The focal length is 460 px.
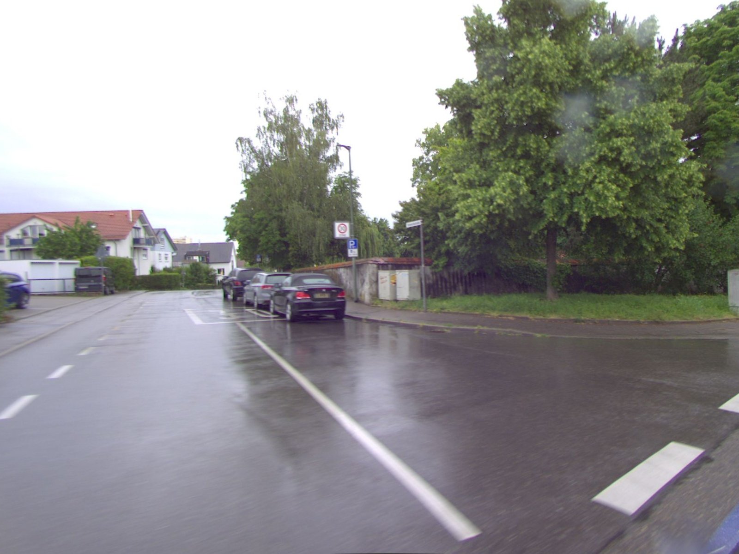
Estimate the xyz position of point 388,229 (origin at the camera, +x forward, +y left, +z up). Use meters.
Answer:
(18.78, -0.80, 1.89)

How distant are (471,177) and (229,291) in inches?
655

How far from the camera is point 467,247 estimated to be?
53.1 feet

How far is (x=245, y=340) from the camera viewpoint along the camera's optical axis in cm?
1011

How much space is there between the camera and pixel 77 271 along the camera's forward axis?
103 ft

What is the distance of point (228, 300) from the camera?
26168mm

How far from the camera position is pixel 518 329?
11.0 meters

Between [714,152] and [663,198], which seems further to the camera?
[714,152]

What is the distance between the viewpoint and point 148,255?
67251mm

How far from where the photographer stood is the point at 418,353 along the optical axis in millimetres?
15643

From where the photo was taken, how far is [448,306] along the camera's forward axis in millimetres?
14407

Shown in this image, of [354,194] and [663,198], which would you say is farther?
[354,194]

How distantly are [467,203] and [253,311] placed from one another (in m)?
9.33

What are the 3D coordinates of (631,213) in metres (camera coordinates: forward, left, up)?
(11.94, -7.00, 1.64)

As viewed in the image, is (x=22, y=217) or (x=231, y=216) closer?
(x=231, y=216)

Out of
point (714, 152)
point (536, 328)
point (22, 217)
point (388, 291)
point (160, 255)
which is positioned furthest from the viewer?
point (160, 255)

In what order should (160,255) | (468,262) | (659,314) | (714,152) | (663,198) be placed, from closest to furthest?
(659,314)
(663,198)
(468,262)
(714,152)
(160,255)

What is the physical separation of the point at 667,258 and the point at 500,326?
950 centimetres

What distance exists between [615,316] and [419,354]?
621 cm

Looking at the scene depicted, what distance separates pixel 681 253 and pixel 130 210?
64.7 meters

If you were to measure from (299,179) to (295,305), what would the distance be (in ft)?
76.6

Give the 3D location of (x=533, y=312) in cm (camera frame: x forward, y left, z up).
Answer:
(1298, -472, -99)

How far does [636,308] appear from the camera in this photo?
13.0m
